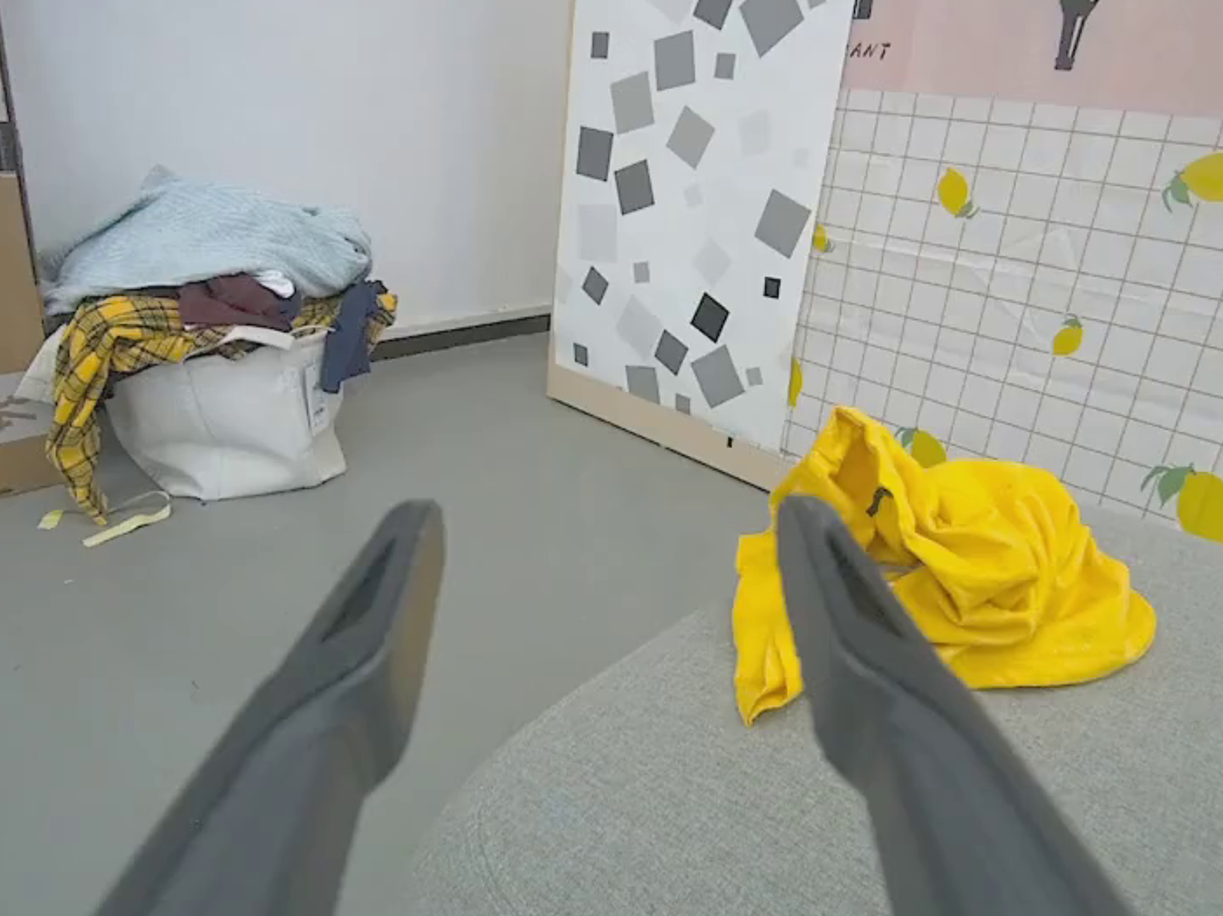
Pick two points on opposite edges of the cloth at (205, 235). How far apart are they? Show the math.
Actual size: about 39.4 cm
Edges: (77, 244), (361, 226)
Apparent size = sqrt((361 - 77)^2 + (244 - 226)^2) = 285 px
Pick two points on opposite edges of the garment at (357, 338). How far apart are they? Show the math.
Actual size: about 15.5 cm
Edges: (346, 378), (373, 281)
Apparent size = sqrt((373 - 346)^2 + (378 - 281)^2) = 101 px
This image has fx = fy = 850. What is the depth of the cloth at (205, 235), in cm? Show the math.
Depth = focal length * actual size / apparent size = 850 * 39.4 / 285 = 117.5 cm
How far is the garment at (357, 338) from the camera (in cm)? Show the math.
Depth = focal length * actual size / apparent size = 850 * 15.5 / 101 = 130.4 cm
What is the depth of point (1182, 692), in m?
0.38
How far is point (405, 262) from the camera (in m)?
1.84
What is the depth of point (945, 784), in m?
0.07
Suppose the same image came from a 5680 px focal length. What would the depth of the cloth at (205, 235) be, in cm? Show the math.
Depth = focal length * actual size / apparent size = 5680 * 39.4 / 285 = 785.2 cm
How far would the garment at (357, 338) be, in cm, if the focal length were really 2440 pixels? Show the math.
Depth = focal length * actual size / apparent size = 2440 * 15.5 / 101 = 374.5 cm
